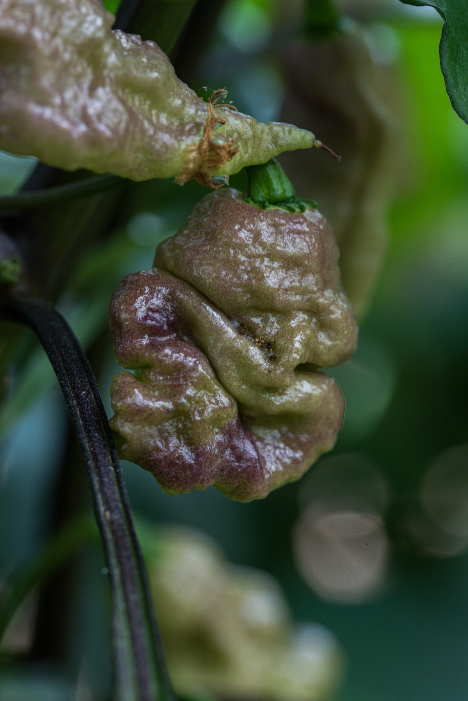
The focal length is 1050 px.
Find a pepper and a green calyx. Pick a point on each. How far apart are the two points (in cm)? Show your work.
Pepper: at (232, 345), depth: about 15.1 cm
Green calyx: at (273, 188), depth: about 15.7 cm
Difference across the image: about 2.4 cm
Depth difference = 15.7 - 15.1 = 0.6 cm
Total distance = sqrt(difference across the image^2 + depth difference^2) = sqrt(2.4^2 + 0.6^2) = 2.5 cm
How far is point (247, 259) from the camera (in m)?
0.15
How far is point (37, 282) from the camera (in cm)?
19.2
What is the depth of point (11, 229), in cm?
19.0
